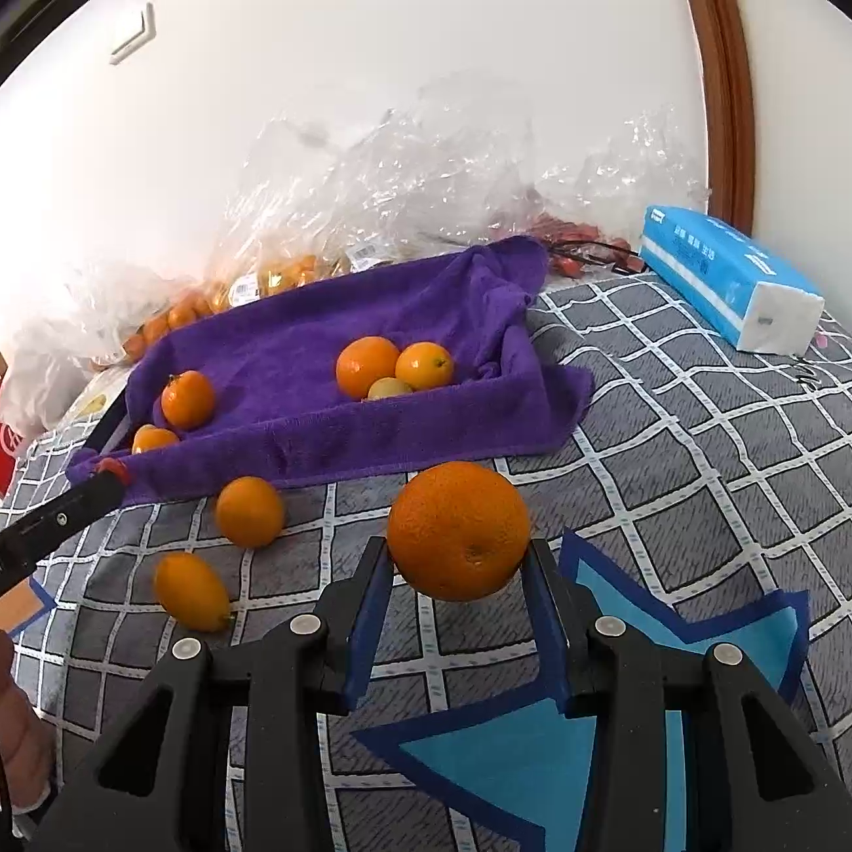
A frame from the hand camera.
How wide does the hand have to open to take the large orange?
about 3.9 centimeters

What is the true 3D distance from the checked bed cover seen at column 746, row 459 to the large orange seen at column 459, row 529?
about 14.9 centimeters

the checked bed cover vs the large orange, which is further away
the checked bed cover

